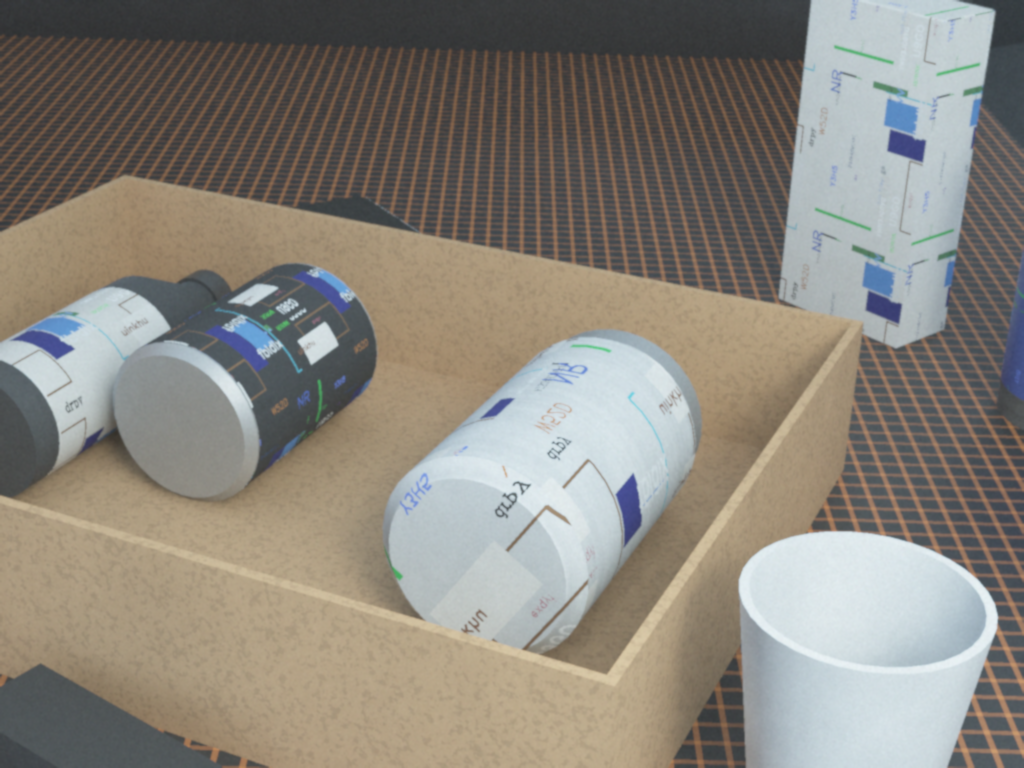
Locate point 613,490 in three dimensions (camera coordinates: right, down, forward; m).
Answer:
(0.037, 0.039, 0.602)

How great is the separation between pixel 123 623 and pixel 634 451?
0.199 meters

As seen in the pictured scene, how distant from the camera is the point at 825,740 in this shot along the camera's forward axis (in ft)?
1.562

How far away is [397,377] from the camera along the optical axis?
824 millimetres

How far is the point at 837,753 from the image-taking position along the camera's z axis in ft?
1.565

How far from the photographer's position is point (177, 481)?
0.702 m

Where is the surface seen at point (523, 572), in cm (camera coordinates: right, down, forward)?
(0.4, 6.7, 58.2)

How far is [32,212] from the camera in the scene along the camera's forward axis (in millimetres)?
1028

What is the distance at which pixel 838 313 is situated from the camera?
35.62 inches

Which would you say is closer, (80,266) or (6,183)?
(80,266)

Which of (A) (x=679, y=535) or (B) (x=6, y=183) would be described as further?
(B) (x=6, y=183)

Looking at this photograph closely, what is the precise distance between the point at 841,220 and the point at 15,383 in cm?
44.6

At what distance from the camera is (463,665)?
19.70 inches

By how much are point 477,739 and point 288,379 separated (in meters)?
0.235

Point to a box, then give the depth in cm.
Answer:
[883,161], 85.3 cm

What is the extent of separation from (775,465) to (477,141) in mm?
617

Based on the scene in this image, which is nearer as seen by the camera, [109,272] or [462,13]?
[109,272]

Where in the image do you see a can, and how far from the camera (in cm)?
(244, 381), 67.6 cm

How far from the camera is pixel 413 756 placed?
0.525 metres
